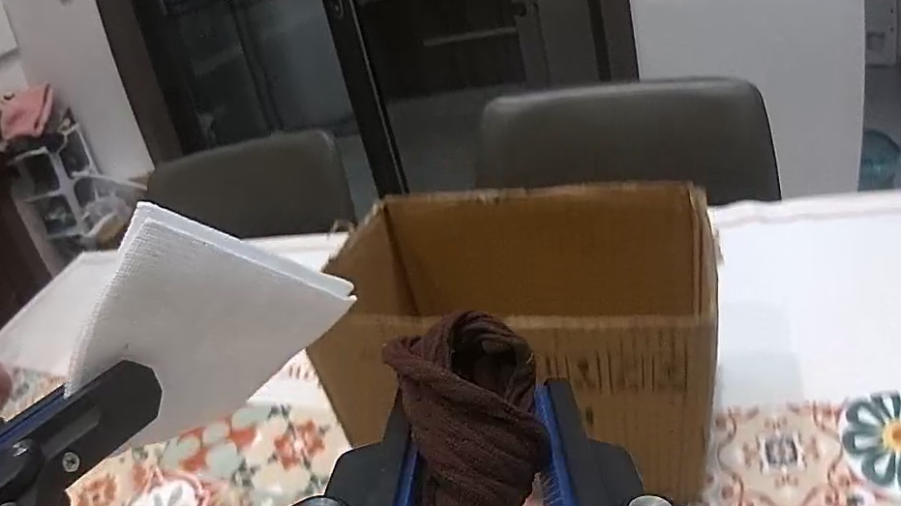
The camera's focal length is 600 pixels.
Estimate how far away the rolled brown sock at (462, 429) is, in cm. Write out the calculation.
True size ~ 2.2 cm
Endpoints: (412, 439), (533, 415)
Size in pixels = sqrt((533 - 412)**2 + (439 - 415)**2) = 123 px
Depth = focal length * true size / size in pixels = 600 * 2.2 / 123 = 10.7 cm
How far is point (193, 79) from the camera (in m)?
1.752
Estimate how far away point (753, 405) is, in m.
0.387
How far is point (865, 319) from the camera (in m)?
0.423
